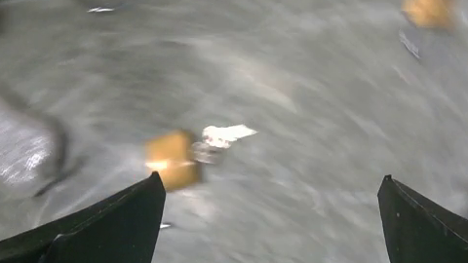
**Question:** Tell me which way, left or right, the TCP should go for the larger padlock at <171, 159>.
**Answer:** I'm going with left.

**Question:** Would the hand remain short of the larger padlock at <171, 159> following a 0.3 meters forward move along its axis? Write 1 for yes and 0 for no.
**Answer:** 0

